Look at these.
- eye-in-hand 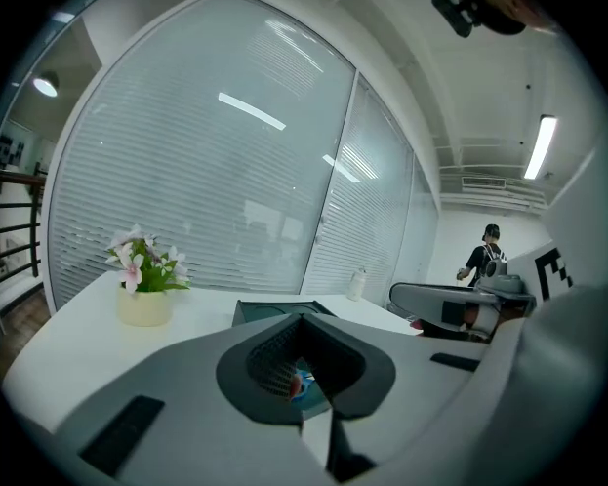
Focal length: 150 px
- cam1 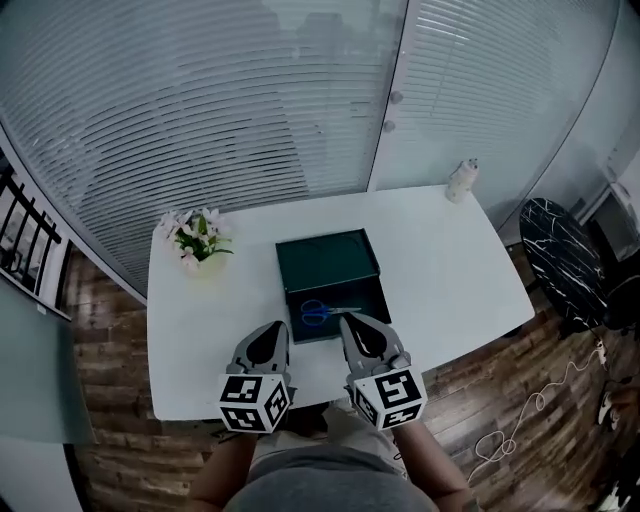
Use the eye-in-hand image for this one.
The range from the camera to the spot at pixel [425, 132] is 62.5 inches.
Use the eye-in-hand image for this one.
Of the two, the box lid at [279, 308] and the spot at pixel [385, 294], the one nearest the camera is the box lid at [279, 308].
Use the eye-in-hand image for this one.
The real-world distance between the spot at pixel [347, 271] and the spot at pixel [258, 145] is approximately 32.7 inches.
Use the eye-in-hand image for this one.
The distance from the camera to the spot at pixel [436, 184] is 84.0 inches.
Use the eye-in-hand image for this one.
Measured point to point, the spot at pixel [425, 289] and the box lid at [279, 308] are 13.5 inches apart.
